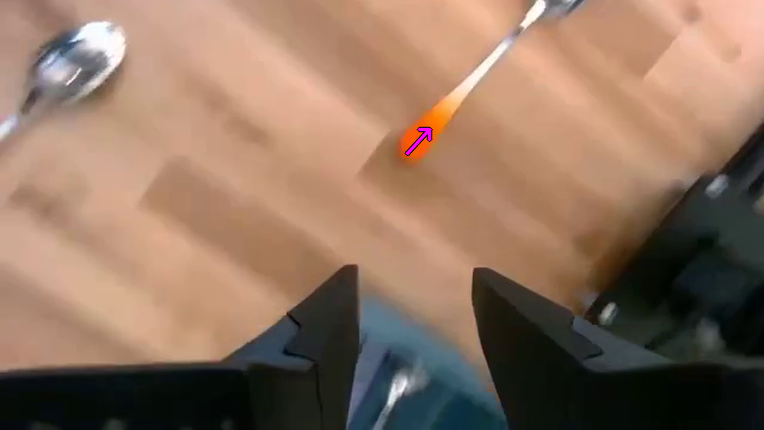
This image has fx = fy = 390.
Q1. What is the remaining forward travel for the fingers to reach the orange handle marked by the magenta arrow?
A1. 15.9cm.

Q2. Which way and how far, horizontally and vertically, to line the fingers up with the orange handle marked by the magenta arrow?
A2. 1.5cm to the right; 2.0cm up.

